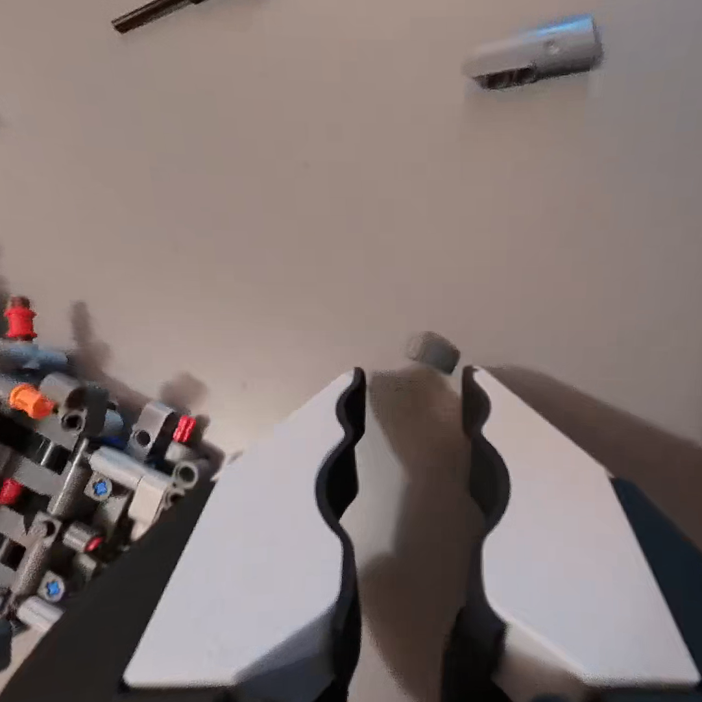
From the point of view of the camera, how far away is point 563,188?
0.519 ft

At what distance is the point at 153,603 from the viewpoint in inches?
2.80

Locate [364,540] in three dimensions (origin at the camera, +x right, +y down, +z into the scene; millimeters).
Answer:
(5, 58, 152)

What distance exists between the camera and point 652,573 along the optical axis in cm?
6.6

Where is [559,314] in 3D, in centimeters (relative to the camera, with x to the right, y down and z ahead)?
(6.3, -1.0, 15.1)

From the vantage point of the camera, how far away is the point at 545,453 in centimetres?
9.4

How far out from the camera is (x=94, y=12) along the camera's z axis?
20.7cm

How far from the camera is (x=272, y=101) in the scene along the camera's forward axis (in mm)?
186

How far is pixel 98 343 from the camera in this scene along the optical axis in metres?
0.185

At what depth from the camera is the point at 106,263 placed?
18.9 centimetres

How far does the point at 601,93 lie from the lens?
161mm

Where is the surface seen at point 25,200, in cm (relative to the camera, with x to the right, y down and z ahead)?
(-10.6, -4.7, 20.1)
